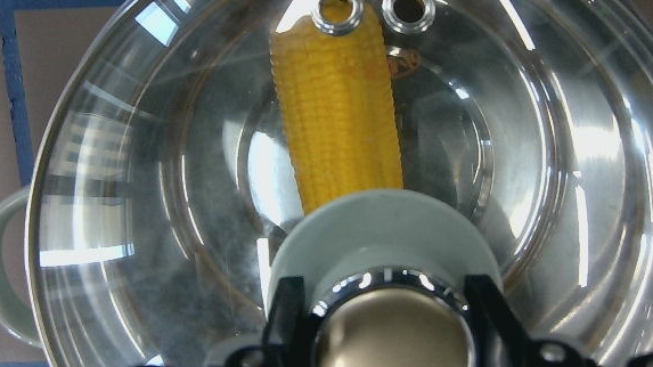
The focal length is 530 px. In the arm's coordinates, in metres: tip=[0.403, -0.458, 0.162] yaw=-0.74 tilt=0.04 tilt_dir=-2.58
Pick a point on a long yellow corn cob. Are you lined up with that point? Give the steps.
Long yellow corn cob: pixel (333, 80)
Spot straight below the gripper: (384, 304)
Error right in the picture ~ -0.017 m
Error up in the picture ~ 0.063 m
Picture right, in the arm's axes = (cos(yaw), sin(yaw)) = (cos(-0.74), sin(-0.74)) = (0.738, -0.674)
Picture up, in the arm's axes = (-sin(yaw), cos(yaw)) = (0.674, 0.738)
Move = error right * picture right + error up * picture up = -0.017 * (0.738, -0.674) + 0.063 * (0.674, 0.738) = (0.030, 0.058) m
Target = tip + move = (0.403, -0.458) + (0.030, 0.058) = (0.433, -0.400) m
Length of the move = sqrt(0.030**2 + 0.058**2) = 0.065 m
Lined up (within 0.02 m)? 0.065 >= 0.02, so no
